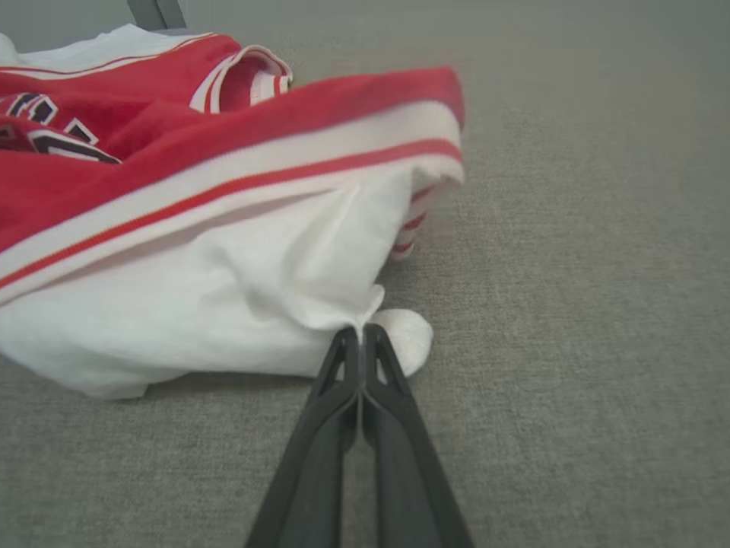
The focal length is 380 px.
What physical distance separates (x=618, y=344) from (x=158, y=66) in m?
0.265

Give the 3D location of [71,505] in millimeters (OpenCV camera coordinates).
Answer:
(-81, 64, 98)

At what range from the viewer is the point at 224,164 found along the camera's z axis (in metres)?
0.098

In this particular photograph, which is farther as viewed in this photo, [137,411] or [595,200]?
[595,200]

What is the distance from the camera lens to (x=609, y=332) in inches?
5.07

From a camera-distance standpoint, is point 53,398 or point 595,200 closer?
point 53,398

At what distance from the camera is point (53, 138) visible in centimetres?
12.7

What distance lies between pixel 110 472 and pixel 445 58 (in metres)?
0.264

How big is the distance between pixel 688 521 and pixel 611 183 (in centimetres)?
13.0

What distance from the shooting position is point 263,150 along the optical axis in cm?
9.8

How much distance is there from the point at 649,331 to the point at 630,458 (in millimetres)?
45

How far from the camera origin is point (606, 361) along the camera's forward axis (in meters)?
0.123

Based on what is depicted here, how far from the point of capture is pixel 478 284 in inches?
5.40

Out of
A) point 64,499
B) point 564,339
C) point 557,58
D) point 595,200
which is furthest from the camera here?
point 557,58

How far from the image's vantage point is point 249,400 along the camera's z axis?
4.48 inches

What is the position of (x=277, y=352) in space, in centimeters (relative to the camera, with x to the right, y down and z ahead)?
(-2.2, 2.0, 9.5)

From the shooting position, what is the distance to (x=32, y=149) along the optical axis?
0.126 metres

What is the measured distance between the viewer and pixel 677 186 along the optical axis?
170 millimetres

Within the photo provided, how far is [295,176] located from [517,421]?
3.74 inches

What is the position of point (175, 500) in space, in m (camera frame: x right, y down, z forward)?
(-0.052, 0.062, 0.100)

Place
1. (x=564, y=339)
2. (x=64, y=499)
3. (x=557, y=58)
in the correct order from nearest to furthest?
(x=64, y=499), (x=564, y=339), (x=557, y=58)

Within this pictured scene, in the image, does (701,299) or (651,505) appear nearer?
(651,505)

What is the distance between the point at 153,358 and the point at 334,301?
4.7 centimetres
